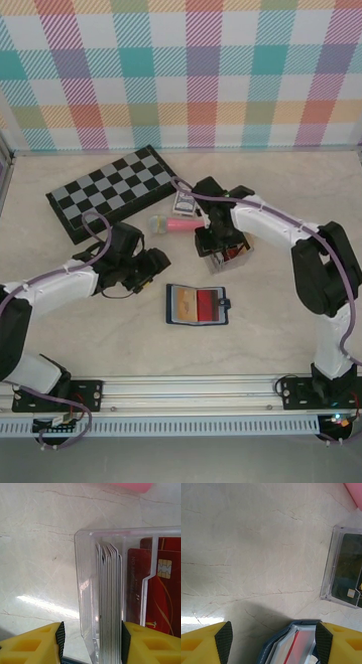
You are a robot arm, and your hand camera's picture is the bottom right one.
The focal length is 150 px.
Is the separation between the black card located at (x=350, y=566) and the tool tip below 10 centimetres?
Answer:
no
